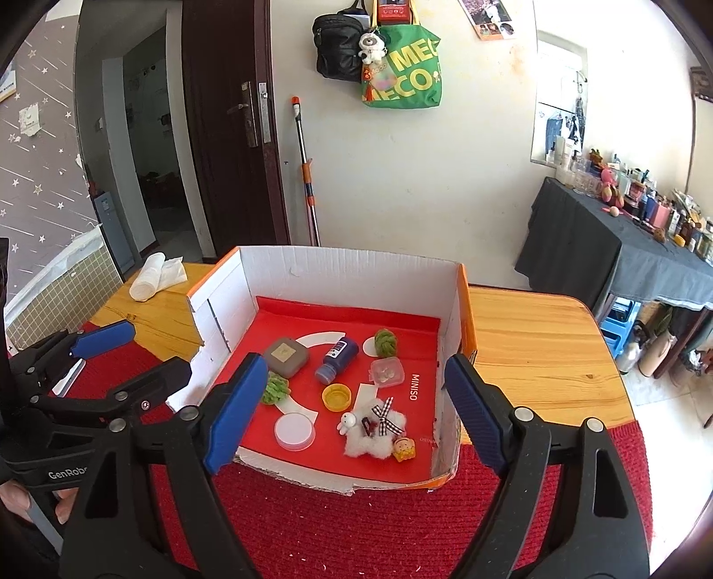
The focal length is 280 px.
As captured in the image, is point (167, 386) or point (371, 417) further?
point (371, 417)

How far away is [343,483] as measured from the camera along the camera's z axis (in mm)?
171

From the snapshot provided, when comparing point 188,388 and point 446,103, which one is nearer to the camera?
point 188,388

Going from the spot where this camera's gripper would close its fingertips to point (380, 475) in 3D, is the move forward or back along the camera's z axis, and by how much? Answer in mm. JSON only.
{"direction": "forward", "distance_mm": 71}

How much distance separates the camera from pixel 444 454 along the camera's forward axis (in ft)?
0.639

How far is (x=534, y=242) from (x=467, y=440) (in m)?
1.248

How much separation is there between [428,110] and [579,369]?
1142mm

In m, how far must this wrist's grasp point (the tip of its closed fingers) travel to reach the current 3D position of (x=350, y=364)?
0.193

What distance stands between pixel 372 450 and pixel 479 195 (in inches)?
50.19

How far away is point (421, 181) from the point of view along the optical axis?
4.001 feet

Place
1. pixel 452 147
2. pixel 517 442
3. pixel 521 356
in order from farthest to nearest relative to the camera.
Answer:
pixel 452 147 > pixel 521 356 > pixel 517 442

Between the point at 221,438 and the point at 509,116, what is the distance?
1368 mm

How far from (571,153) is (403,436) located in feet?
4.499

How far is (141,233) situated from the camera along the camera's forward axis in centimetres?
201.9

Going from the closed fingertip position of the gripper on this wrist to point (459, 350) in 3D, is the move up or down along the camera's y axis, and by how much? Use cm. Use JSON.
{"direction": "down", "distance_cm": 2.5}

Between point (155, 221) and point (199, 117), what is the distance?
9.025 ft

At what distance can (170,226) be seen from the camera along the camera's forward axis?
271.7 cm

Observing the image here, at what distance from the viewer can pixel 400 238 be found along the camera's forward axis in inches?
56.21

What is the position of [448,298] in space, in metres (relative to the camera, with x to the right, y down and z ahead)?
(0.110, 0.016, 0.306)

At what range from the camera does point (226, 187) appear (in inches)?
46.36

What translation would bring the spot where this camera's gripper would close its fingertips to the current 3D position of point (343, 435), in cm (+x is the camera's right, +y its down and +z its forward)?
(-1.1, 11.0, 10.8)

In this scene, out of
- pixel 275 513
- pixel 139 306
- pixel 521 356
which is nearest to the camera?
pixel 275 513

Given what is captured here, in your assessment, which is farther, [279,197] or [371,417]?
[279,197]

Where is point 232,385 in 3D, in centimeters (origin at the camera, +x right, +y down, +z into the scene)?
(-4.3, 3.6, 8.6)

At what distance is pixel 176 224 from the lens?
2.759 meters

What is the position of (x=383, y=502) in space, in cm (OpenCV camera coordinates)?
(2.5, 19.0, 18.3)

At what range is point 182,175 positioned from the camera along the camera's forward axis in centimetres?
146.6
